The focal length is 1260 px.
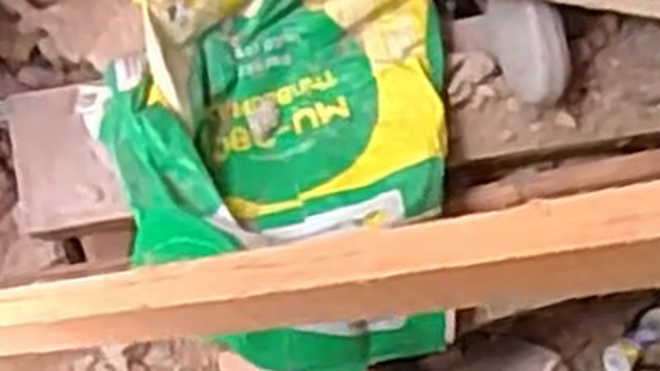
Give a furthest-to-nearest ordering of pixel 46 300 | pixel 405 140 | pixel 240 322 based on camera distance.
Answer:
pixel 405 140, pixel 46 300, pixel 240 322

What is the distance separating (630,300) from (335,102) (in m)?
0.412

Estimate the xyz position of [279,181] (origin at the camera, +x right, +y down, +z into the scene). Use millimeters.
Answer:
(-48, -4, 1203)

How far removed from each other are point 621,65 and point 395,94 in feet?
0.727

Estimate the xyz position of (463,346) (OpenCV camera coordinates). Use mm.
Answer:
(148, 178, 1390)

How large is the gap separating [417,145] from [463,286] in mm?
459

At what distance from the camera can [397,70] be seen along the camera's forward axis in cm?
123.5

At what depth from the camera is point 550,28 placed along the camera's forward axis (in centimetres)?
117.5

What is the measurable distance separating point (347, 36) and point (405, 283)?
54.0 centimetres

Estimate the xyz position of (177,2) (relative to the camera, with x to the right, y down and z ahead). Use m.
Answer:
(-0.144, -0.172, 1.201)

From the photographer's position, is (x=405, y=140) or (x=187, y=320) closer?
(x=187, y=320)

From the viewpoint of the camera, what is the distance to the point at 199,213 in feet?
3.782

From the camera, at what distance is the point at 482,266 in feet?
2.334

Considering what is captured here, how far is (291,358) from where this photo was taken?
1.160 metres

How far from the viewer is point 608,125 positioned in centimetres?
124.9

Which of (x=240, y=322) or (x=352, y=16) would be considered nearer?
(x=240, y=322)

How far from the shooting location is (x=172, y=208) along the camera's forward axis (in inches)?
45.70

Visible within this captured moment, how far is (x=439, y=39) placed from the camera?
125.1 centimetres

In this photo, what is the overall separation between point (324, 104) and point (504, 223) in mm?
563

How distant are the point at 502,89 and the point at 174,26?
1.071ft

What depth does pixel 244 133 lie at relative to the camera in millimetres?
1244

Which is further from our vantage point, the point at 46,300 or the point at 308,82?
the point at 308,82

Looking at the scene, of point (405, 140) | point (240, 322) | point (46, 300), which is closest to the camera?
point (240, 322)
